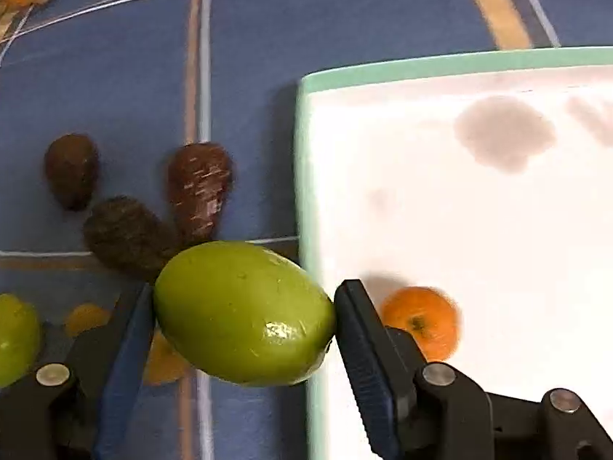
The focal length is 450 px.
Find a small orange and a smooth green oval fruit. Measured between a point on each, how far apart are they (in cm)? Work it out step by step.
Small orange: at (417, 311), depth ≈ 15.8 cm
Smooth green oval fruit: at (240, 311), depth ≈ 10.0 cm
Gap in the image plane ≈ 7.2 cm
Depth gap = 15.8 − 10.0 = 5.8 cm
Total distance = √(gap in the image plane² + depth gap²) = √(7.2² + 5.8²) = 9.2 cm
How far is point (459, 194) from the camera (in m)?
0.206
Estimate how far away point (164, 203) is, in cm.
24.6
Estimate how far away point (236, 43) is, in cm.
29.2
